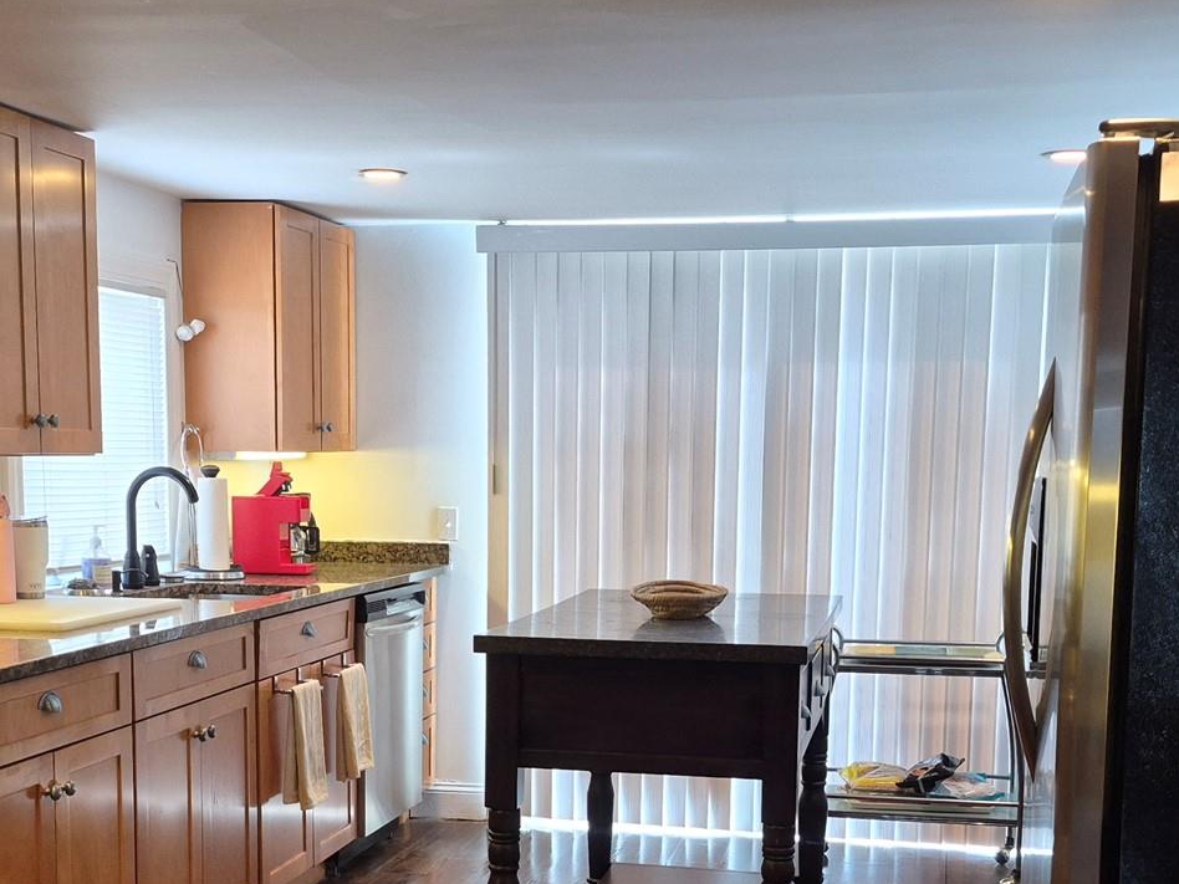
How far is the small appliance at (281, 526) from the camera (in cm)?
584.3
